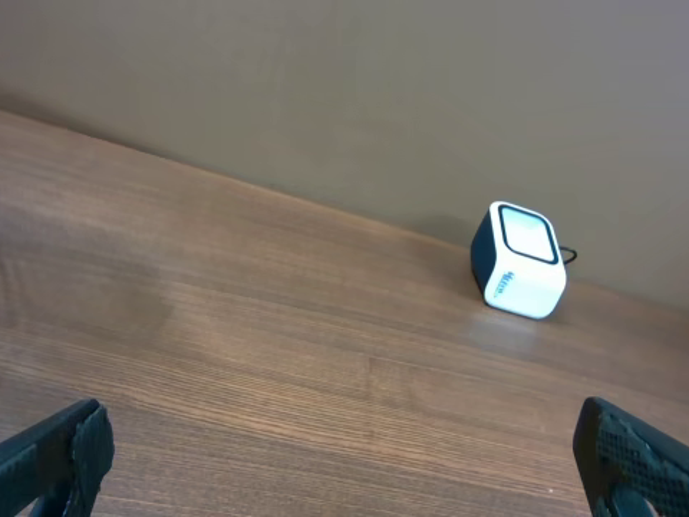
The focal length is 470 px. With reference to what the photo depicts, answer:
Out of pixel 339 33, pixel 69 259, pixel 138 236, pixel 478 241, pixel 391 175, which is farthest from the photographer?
pixel 391 175

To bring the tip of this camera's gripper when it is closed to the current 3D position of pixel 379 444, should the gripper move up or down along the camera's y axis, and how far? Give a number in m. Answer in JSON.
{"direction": "down", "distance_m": 0.093}

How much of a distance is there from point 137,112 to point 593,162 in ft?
1.93

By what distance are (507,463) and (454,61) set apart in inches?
17.19

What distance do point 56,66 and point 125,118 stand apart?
9.2 centimetres

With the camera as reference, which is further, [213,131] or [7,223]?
[213,131]

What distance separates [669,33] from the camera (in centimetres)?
53.5

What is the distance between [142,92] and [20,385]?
1.342 ft

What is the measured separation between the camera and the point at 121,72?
1.814 ft

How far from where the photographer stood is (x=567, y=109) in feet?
1.89

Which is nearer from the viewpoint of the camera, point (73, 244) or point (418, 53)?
point (73, 244)

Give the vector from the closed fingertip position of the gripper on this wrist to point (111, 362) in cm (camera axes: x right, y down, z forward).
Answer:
(-15.1, 3.4, 20.7)

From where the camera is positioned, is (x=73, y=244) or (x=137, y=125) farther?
(x=137, y=125)

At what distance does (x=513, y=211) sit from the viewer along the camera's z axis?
0.57 metres

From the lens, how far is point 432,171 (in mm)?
615

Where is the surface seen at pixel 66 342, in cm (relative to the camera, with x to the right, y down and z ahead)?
(-18.3, 5.5, 30.4)

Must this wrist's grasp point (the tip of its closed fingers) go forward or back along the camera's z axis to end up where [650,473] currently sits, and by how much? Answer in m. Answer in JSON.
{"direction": "back", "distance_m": 0.023}

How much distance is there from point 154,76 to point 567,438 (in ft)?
1.90

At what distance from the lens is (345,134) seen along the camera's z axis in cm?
59.1

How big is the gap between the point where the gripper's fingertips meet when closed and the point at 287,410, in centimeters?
23.4

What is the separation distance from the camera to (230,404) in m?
0.30

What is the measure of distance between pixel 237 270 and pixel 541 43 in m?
0.43

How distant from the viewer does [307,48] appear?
0.54 meters

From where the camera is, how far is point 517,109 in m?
0.58

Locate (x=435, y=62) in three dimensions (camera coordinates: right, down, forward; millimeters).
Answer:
(108, -231, 549)

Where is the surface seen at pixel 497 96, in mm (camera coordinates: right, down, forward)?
(187, -198, 569)

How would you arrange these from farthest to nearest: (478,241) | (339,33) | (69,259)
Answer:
1. (478,241)
2. (339,33)
3. (69,259)
